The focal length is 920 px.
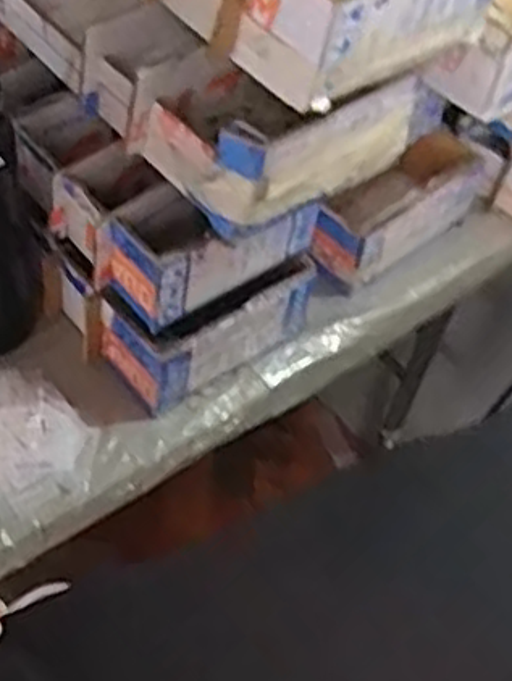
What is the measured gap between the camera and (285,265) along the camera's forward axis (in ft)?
2.478

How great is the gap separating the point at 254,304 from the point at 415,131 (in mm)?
256

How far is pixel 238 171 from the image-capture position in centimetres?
59.5

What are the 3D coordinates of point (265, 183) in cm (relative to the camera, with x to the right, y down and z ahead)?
(0.5, -10.2, 60.3)

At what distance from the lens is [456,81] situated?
2.426 ft

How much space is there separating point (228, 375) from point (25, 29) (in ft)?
1.132

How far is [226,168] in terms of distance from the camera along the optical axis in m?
0.599

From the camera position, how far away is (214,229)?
2.067ft

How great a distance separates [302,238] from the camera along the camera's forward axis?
730 millimetres

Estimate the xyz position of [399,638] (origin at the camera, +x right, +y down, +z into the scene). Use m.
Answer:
(0.074, 0.157, 0.495)

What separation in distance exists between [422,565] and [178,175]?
1.018 ft

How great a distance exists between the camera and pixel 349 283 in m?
0.837

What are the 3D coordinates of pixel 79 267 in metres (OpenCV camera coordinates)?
(-0.147, -0.061, 0.754)

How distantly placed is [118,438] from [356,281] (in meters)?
0.264

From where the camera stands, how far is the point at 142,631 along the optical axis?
19.65 inches

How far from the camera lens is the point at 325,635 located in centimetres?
50.0
